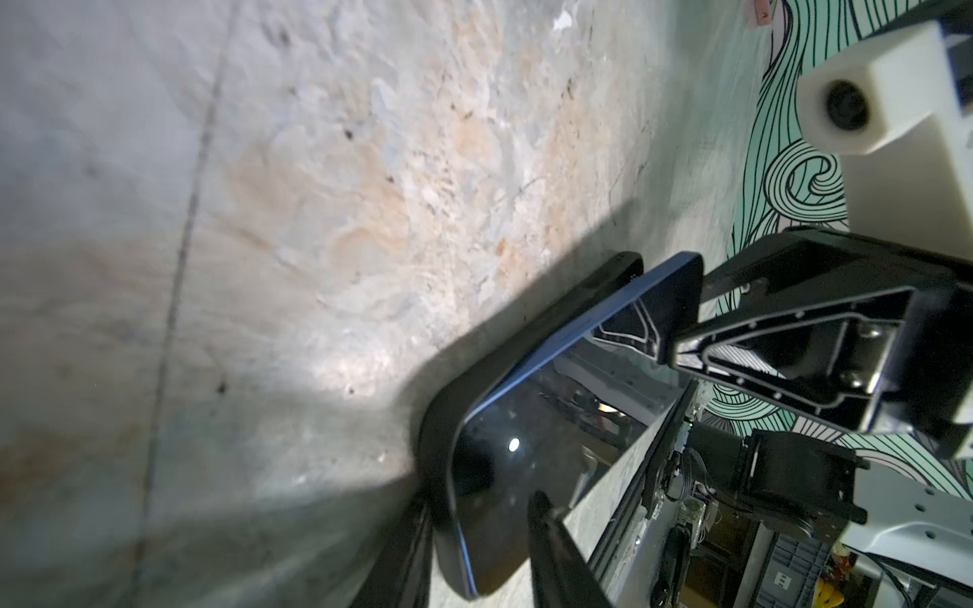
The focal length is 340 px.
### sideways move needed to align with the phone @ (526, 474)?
Right: 15mm.

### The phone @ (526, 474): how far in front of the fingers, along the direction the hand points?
Approximately 11mm.

